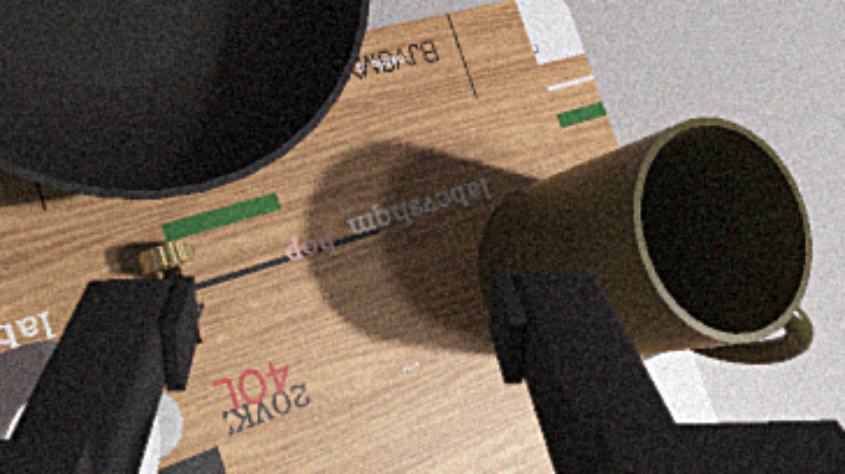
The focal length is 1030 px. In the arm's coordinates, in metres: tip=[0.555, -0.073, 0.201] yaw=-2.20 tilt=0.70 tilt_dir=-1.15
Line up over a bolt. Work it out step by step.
Bolt: pixel (168, 261)
Going straight down, the gripper lands at: (129, 371)
Offset right in the image ≈ 0.028 m
Offset up in the image ≈ 0.044 m
Image right, in the arm's axes = (cos(yaw), sin(yaw)) = (cos(-2.20), sin(-2.20)) = (-0.589, -0.808)
Image up, in the arm's axes = (-sin(yaw), cos(yaw)) = (0.808, -0.589)
Move = offset right * image right + offset up * image up = 0.028 * (-0.589, -0.808) + 0.044 * (0.808, -0.589) = (0.019, -0.049) m
Target = tip + move = (0.555, -0.073) + (0.019, -0.049) = (0.574, -0.122) m
Distance to move = sqrt(0.019^2 + (-0.049)^2) = 0.053 m
Lined up already (within 0.02 m)? 0.053 >= 0.02, so no
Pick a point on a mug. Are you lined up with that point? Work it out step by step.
Mug: pixel (695, 235)
Going straight down, the gripper lands at: (129, 371)
Offset right in the image ≈ 0.238 m
Offset up in the image ≈ 0.060 m
Image right, in the arm's axes = (cos(yaw), sin(yaw)) = (cos(-2.20), sin(-2.20)) = (-0.589, -0.808)
Image up, in the arm's axes = (-sin(yaw), cos(yaw)) = (0.808, -0.589)
Move = offset right * image right + offset up * image up = 0.238 * (-0.589, -0.808) + 0.060 * (0.808, -0.589) = (-0.092, -0.228) m
Target = tip + move = (0.555, -0.073) + (-0.092, -0.228) = (0.463, -0.301) m
Distance to move = sqrt((-0.092)^2 + (-0.228)^2) = 0.246 m
Lined up (within 0.02 m)? 0.246 >= 0.02, so no
